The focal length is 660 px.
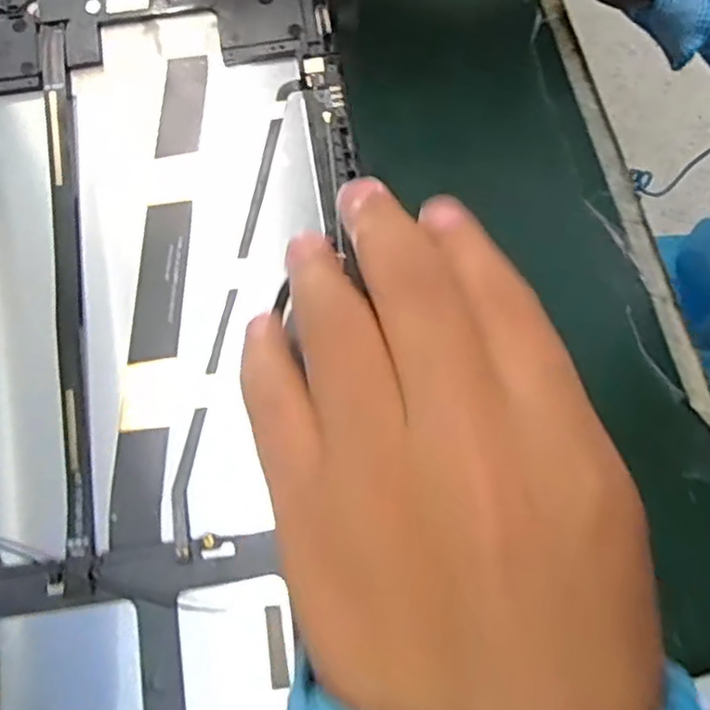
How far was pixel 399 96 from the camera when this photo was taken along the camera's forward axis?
227mm

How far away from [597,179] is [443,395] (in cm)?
13.9

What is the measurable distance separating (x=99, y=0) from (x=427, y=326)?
159 millimetres

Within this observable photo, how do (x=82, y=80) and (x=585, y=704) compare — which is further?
(x=82, y=80)

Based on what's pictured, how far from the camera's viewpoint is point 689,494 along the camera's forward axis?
0.718ft

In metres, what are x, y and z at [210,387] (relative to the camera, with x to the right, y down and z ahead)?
(-0.041, 0.008, 0.184)

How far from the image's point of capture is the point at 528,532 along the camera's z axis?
11.6 cm

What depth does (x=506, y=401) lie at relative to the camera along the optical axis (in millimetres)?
126

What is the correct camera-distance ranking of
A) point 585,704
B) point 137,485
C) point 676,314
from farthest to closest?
point 676,314 > point 137,485 > point 585,704

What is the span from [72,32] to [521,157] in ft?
0.509

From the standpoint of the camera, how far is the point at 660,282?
22.2 cm

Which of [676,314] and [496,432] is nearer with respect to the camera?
[496,432]

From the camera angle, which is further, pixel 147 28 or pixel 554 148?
pixel 554 148

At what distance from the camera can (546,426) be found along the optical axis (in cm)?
12.6

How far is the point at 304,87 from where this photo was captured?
0.196 m

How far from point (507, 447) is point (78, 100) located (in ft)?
0.532

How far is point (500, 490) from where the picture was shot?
0.117m

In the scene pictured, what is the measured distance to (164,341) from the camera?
18.5 cm

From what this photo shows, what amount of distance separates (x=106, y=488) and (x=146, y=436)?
1.7cm

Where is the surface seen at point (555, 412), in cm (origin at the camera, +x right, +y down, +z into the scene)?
(3.6, 0.9, 12.8)

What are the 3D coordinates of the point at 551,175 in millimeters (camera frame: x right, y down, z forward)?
(66, -63, 225)

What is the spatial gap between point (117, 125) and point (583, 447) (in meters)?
0.156

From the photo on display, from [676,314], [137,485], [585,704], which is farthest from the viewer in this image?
[676,314]
